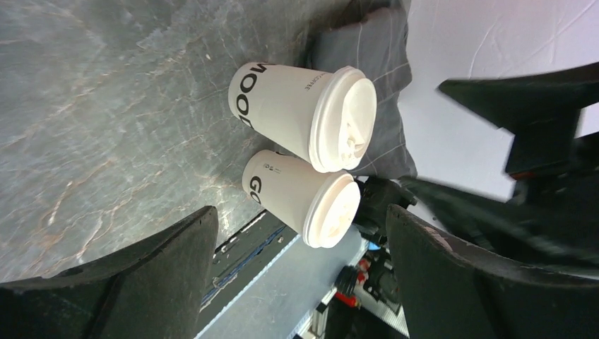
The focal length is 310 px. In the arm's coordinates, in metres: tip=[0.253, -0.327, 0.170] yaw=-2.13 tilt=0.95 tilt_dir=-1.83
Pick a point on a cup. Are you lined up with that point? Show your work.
Cup: at (311, 198)
Where the gripper would land if lowered vertically: (128, 120)
Offset right in the image ≈ 0.099 m
Offset up in the image ≈ -0.098 m
Image right, in the arm's axes = (cos(yaw), sin(yaw)) = (cos(-2.13), sin(-2.13)) = (-0.531, -0.848)
Image up, in the arm's axes = (-sin(yaw), cos(yaw)) = (0.848, -0.531)
Move = offset right · image right + offset up · image up = 0.099 · (-0.531, -0.848) + (-0.098) · (0.848, -0.531) = (-0.136, -0.032) m
Goal = tip + move = (0.253, -0.327) + (-0.136, -0.032) = (0.117, -0.359) m
Length of the move = √((-0.136)² + (-0.032)²) = 0.140 m
Lined up (within 0.02 m)? 0.140 ≥ 0.02, so no
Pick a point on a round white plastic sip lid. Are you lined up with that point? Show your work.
Round white plastic sip lid: at (346, 105)
Where the gripper would land if lowered vertically: (128, 120)
Offset right in the image ≈ 0.107 m
Offset up in the image ≈ 0.004 m
Image right, in the arm's axes = (cos(yaw), sin(yaw)) = (cos(-2.13), sin(-2.13)) = (-0.531, -0.848)
Image up, in the arm's axes = (-sin(yaw), cos(yaw)) = (0.848, -0.531)
Move = offset right · image right + offset up · image up = 0.107 · (-0.531, -0.848) + 0.004 · (0.848, -0.531) = (-0.053, -0.093) m
Goal = tip + move = (0.253, -0.327) + (-0.053, -0.093) = (0.200, -0.420) m
Length of the move = √((-0.053)² + (-0.093)²) = 0.107 m
Lined up (within 0.02 m)? 0.107 ≥ 0.02, so no
